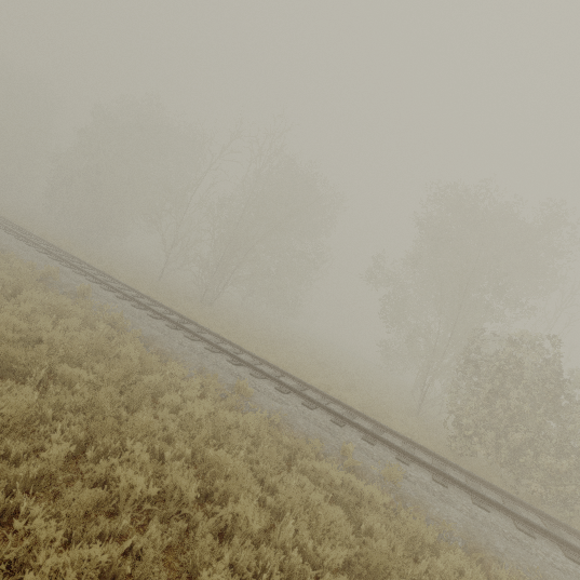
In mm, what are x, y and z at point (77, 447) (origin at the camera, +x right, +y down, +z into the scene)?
(-3218, 2404, 5234)

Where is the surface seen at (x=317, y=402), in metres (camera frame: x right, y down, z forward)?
(0.84, 3.48, 10.48)

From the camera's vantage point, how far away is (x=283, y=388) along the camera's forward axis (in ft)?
35.8

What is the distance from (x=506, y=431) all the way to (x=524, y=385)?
115 inches

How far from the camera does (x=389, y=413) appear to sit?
15.6 m

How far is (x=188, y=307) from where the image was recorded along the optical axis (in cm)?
2123

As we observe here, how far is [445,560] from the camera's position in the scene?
5.83 meters

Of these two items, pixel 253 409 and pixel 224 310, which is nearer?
pixel 253 409

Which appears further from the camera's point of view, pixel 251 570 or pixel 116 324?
pixel 116 324

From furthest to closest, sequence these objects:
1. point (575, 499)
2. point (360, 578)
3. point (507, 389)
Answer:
point (507, 389) > point (575, 499) > point (360, 578)

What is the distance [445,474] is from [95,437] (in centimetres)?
830

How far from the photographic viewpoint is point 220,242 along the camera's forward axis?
88.9ft

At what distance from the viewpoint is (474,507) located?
7.93 meters

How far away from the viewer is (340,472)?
697 centimetres

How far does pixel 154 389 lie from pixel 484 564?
25.2 feet

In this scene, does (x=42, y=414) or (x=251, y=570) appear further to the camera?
(x=42, y=414)

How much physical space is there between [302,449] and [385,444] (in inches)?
121

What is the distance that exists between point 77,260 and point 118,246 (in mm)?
30435

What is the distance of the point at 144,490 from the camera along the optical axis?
434 cm

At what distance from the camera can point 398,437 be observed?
425 inches

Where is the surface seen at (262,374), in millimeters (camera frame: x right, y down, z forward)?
(-884, 2829, 11405)

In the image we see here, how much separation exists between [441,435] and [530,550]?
353 inches

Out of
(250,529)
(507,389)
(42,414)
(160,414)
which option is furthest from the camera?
(507,389)
